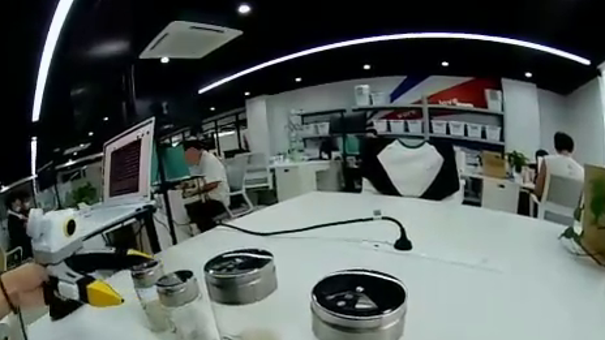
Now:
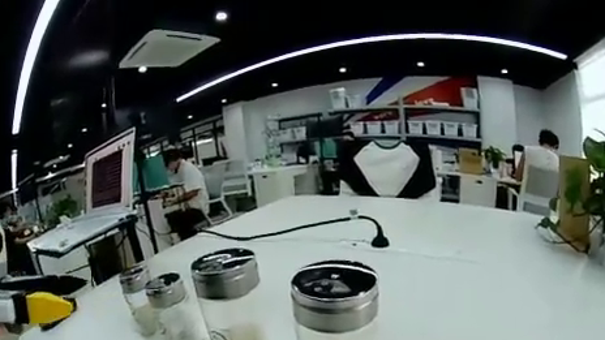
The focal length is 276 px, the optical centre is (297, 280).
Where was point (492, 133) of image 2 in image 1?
[515, 137]
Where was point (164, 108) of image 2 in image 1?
[187, 99]
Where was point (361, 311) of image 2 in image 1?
[387, 331]
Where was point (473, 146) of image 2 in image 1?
[497, 149]
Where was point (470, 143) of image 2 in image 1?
[493, 146]
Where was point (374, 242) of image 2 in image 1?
[397, 245]
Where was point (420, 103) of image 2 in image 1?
[444, 103]
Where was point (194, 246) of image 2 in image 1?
[212, 241]
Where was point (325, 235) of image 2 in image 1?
[347, 234]
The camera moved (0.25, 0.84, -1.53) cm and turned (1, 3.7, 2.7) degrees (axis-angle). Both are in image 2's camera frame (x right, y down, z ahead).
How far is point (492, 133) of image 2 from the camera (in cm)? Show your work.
Match in image 1: (515, 137)
Lens distortion: too large to triangulate
Depth by eye ≈ 323.2 cm
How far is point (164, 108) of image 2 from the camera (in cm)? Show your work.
Match in image 1: (187, 99)
Lens distortion: too large to triangulate
Depth by eye ≈ 171.6 cm
